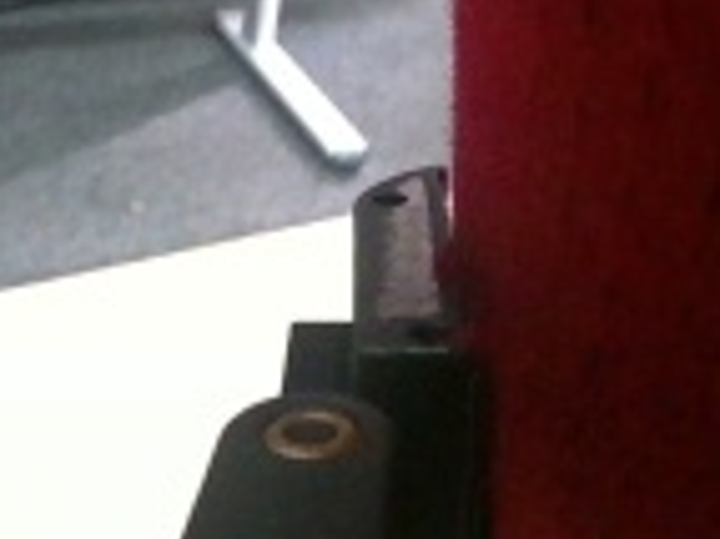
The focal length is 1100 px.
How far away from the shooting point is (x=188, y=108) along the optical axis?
1800mm

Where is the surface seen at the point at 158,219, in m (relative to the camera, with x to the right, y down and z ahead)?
(-0.285, -0.073, 1.555)

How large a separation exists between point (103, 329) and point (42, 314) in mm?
27

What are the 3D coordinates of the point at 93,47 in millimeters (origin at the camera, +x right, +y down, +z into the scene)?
(-464, -387, 1899)

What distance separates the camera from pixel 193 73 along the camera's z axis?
6.201 feet

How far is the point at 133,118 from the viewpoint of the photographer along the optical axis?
5.732ft

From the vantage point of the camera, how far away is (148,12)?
2047 millimetres

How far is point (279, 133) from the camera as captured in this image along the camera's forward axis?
178.0cm

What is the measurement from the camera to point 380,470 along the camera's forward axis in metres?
0.073

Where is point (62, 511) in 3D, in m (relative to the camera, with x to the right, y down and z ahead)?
(-0.106, 0.086, 0.396)

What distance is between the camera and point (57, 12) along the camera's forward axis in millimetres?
1988

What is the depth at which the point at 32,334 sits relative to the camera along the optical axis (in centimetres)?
46.5

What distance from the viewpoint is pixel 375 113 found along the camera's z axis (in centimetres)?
184.1
